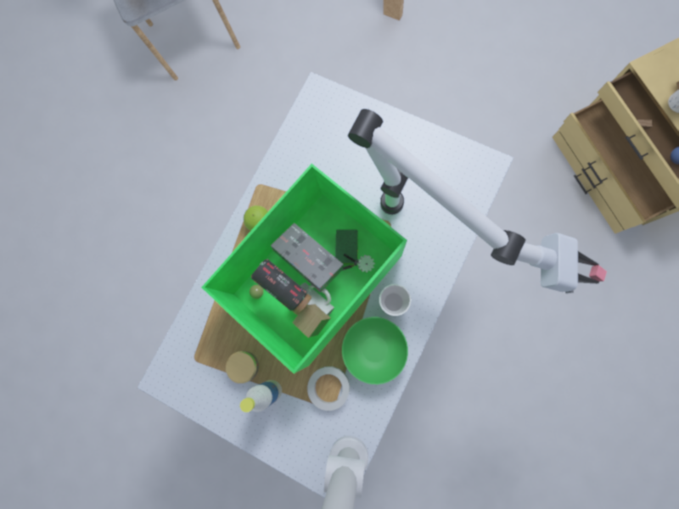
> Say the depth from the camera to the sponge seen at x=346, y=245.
Maybe 4.0 feet.
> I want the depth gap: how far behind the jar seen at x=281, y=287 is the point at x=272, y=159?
Something like 0.8 feet.
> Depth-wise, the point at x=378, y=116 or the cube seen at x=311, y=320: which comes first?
I'd say the point at x=378, y=116.
